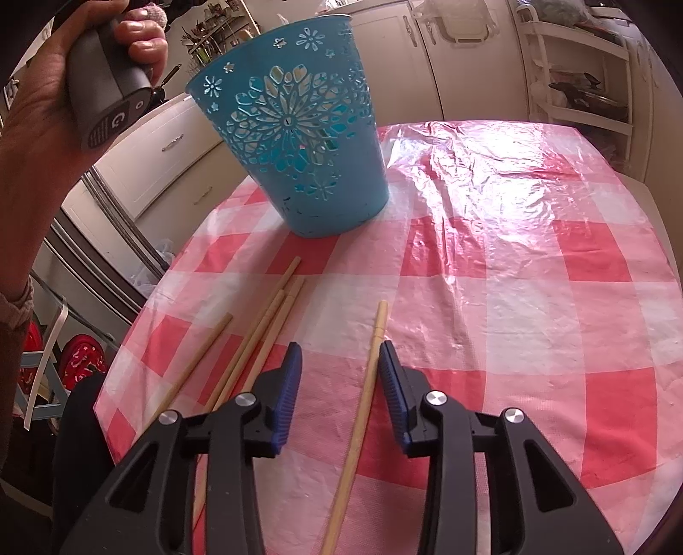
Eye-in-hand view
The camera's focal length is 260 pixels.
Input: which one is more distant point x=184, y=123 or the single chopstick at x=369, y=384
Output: point x=184, y=123
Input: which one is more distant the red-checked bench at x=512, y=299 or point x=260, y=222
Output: point x=260, y=222
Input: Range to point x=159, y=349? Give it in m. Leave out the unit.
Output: 0.195
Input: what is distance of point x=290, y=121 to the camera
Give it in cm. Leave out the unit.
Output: 13.3
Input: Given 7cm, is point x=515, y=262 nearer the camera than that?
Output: nope
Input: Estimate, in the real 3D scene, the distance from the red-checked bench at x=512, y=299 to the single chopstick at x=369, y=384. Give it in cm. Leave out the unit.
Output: 8.9
